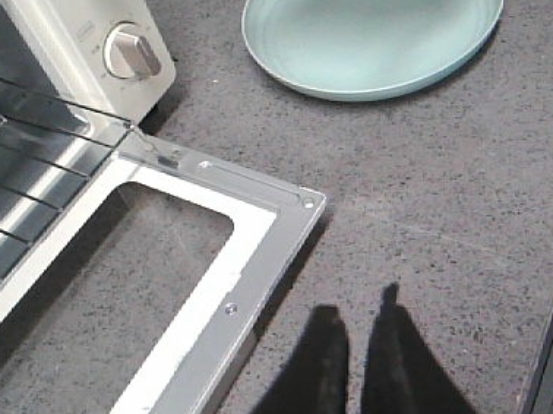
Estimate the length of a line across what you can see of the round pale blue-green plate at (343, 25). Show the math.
Physical size ≈ 19.2 cm
Edges: (243, 31), (501, 11)
Size in the image = √((501 - 243)² + (31 - 11)²) = 259 px
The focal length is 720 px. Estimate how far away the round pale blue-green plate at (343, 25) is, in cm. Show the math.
Distance = focal length · physical size / size in the image = 720 · 19.2 / 259 = 53.4 cm
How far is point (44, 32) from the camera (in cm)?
40.8
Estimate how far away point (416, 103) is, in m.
0.501
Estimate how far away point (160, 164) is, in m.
0.447
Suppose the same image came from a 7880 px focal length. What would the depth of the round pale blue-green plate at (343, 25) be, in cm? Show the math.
Distance = focal length · physical size / size in the image = 7880 · 19.2 / 259 = 584.2 cm
